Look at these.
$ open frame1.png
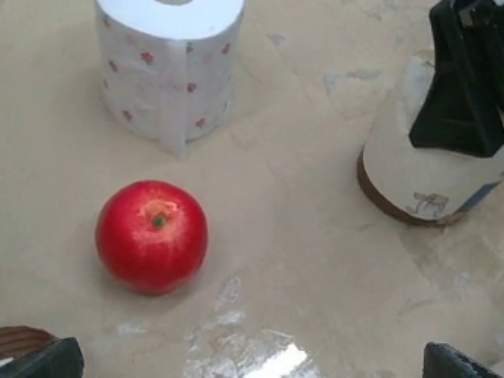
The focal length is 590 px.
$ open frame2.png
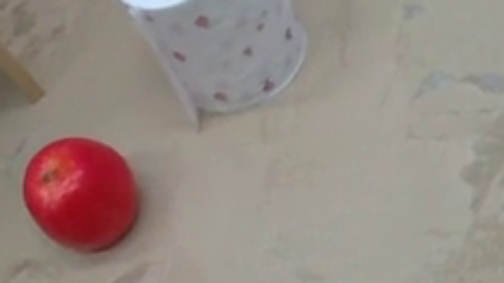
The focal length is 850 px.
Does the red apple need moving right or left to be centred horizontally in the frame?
right
